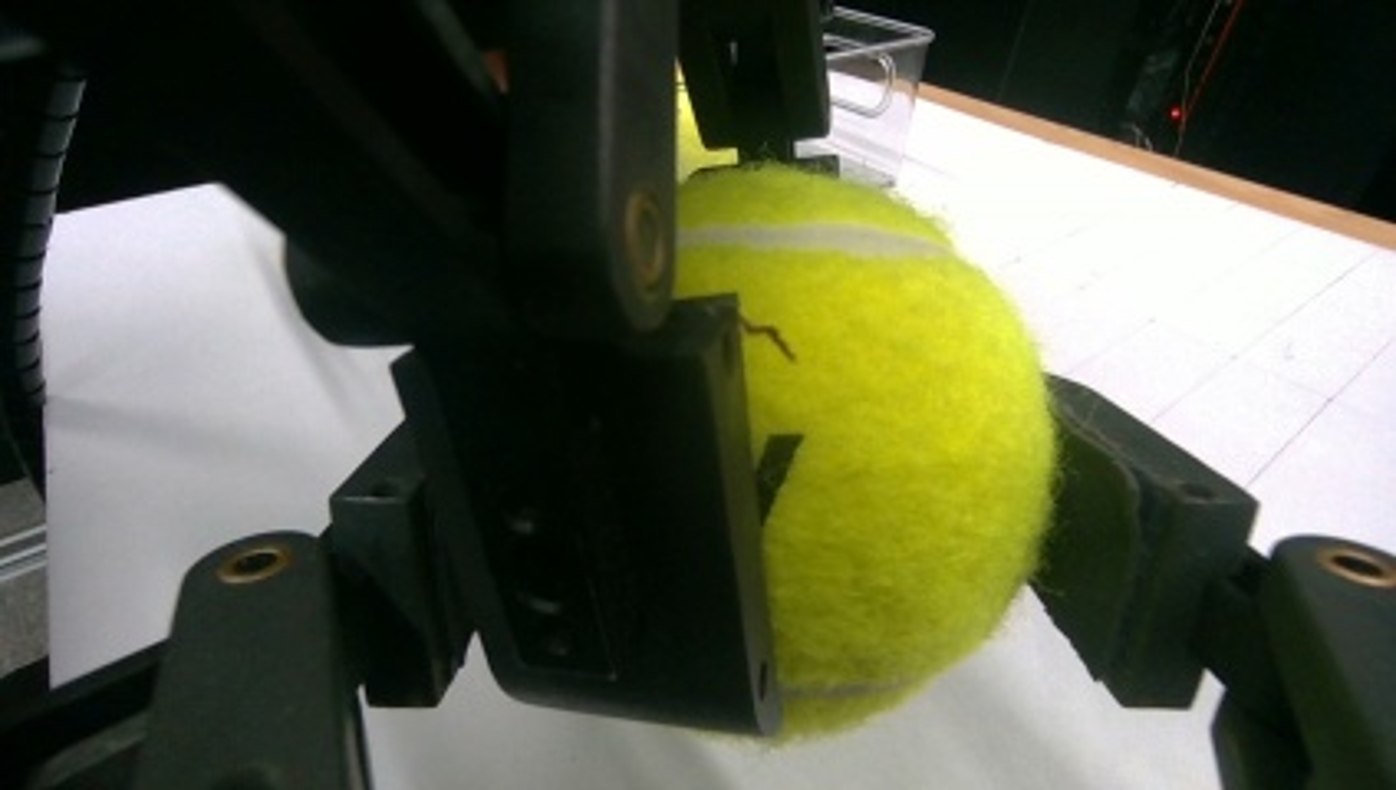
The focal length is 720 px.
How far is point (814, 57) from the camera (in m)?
0.085
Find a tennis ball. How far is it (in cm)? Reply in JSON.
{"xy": [893, 370], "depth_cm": 5.5}
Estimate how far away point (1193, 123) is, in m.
1.592
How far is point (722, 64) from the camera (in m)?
0.086
